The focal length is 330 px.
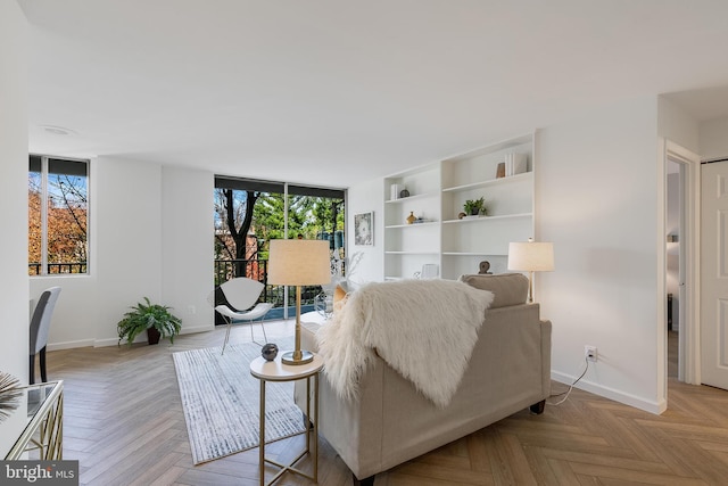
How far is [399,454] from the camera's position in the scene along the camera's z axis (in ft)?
5.67

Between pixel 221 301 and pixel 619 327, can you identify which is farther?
pixel 221 301

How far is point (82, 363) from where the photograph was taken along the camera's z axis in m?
3.56

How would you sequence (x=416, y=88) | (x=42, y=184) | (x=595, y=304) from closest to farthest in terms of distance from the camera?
1. (x=416, y=88)
2. (x=595, y=304)
3. (x=42, y=184)

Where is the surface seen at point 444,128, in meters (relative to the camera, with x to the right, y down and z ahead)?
(0.77, -1.10, 3.20)

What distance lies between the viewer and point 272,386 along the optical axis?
2959 millimetres

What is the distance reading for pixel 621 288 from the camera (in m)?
2.65

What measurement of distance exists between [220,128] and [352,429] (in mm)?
2849

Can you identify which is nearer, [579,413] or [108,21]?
[108,21]

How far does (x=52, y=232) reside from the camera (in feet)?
13.9

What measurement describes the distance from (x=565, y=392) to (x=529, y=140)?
2381mm

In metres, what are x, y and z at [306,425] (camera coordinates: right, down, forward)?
(-0.35, 1.11, 2.03)

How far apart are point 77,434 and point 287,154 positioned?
3134mm

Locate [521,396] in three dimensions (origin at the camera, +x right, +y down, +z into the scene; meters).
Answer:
(1.08, 1.05, 2.28)

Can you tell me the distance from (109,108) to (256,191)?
2945 millimetres

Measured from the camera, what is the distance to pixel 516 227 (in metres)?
3.64

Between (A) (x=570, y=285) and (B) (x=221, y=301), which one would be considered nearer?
(A) (x=570, y=285)

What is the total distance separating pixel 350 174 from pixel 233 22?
11.8 ft

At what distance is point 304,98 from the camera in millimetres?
2541

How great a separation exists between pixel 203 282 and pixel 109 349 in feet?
4.46

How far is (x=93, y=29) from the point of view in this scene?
1.74 metres

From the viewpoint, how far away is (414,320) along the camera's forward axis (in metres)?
1.77

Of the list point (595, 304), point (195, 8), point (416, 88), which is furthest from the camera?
point (595, 304)
